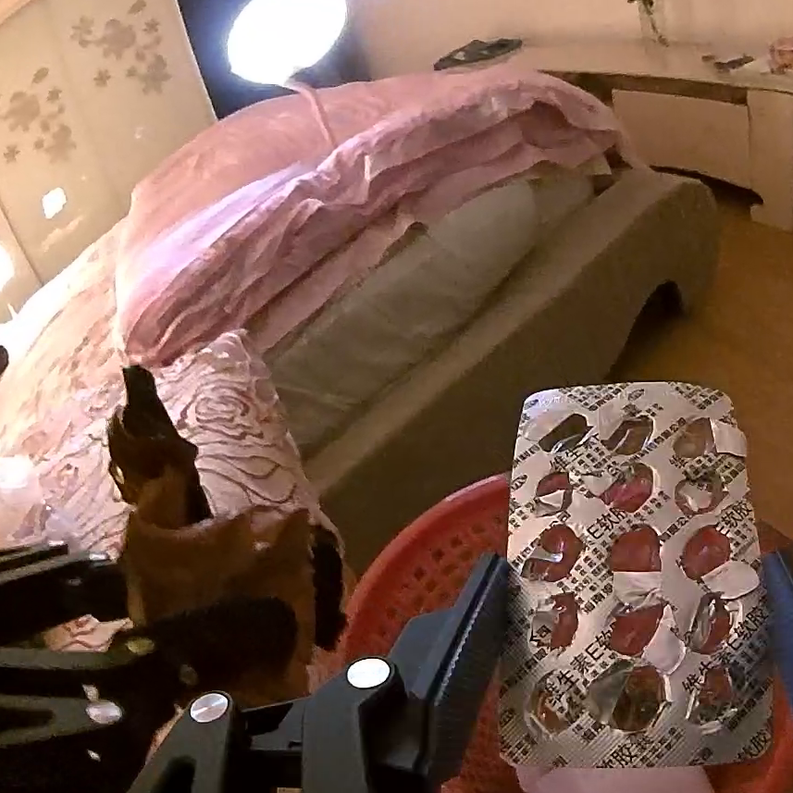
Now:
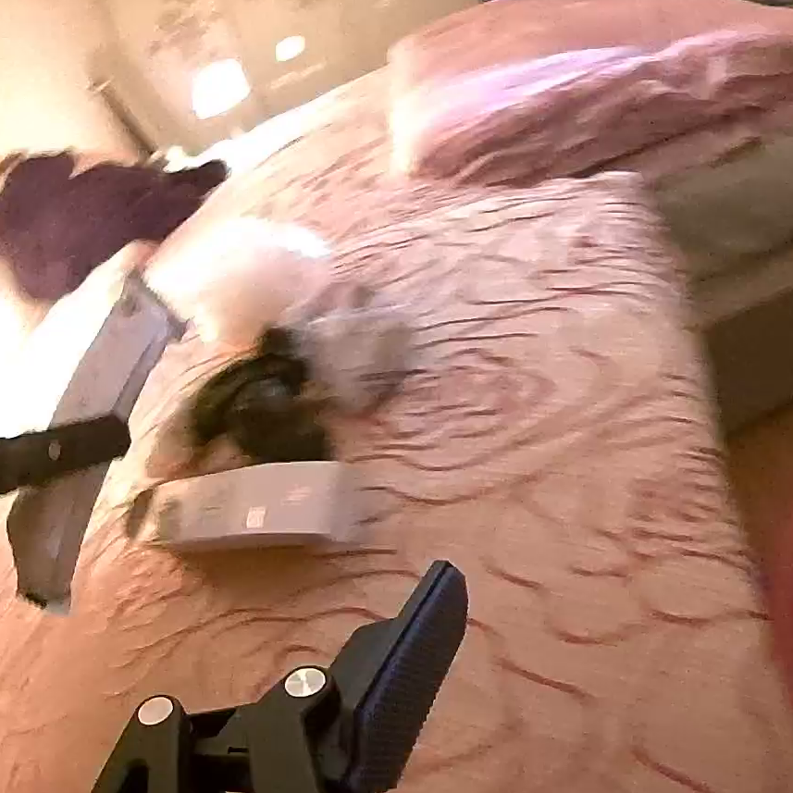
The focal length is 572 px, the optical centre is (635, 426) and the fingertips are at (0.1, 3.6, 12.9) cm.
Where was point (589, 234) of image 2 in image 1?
[186, 414]
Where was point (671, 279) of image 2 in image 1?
[243, 439]
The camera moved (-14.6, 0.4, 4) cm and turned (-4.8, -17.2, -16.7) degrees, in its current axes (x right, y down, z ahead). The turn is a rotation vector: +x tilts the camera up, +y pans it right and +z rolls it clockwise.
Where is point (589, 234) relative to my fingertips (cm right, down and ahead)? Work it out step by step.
Same point in image 1: (186, 414)
Lens distortion: too large to triangulate
Depth by eye ≈ 29.7 cm
Right of the camera ≈ -2.5 cm
Down from the camera ≈ -10.4 cm
From the fingertips = (right, down, depth) - fingertips = (-2.5, -10.4, 29.7) - (0.1, 3.6, 12.9) = (-2.6, -14.0, 16.8) cm
Between the fingers? no
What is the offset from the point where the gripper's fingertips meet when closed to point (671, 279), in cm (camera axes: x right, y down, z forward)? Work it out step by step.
Same point in image 1: (243, 439)
Lens distortion: too large to triangulate
Depth by eye ≈ 29.2 cm
Right of the camera ≈ 1.9 cm
Down from the camera ≈ -7.7 cm
From the fingertips = (right, down, depth) - fingertips = (1.9, -7.7, 29.2) - (0.1, 3.6, 12.9) = (1.8, -11.3, 16.3) cm
Between the fingers? no
